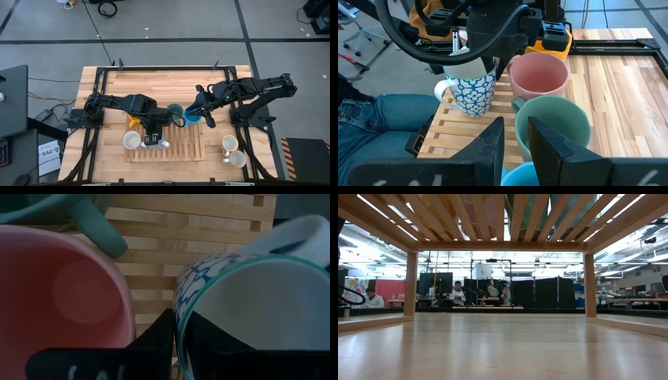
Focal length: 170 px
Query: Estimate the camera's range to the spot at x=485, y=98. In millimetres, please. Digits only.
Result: 282
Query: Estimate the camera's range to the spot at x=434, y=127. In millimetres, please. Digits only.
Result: 325
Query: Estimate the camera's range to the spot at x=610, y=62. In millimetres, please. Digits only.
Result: 607
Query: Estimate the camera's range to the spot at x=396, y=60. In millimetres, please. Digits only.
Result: 2049
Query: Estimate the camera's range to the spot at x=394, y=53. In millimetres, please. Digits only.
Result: 2157
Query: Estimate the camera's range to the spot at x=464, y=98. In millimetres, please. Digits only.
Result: 267
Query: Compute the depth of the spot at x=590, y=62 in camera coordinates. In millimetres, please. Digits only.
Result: 617
